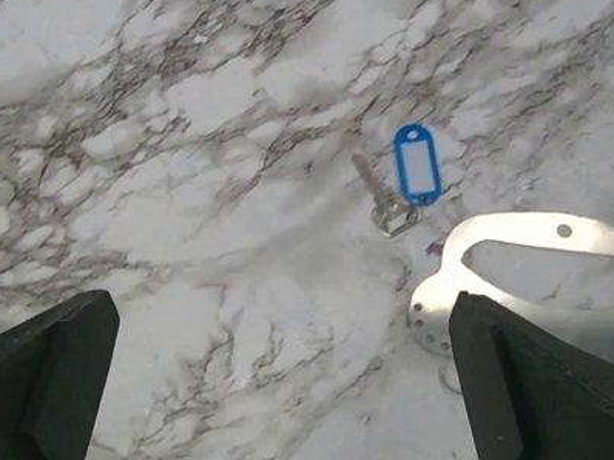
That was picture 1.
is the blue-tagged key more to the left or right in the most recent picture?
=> right
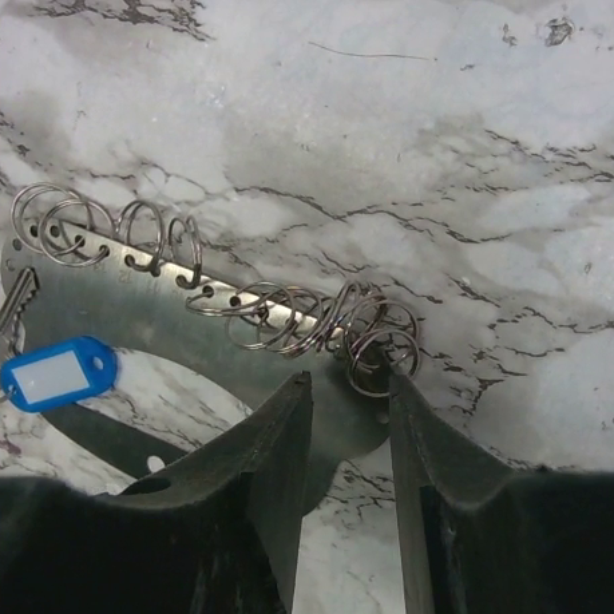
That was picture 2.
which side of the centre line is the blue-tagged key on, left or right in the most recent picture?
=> left
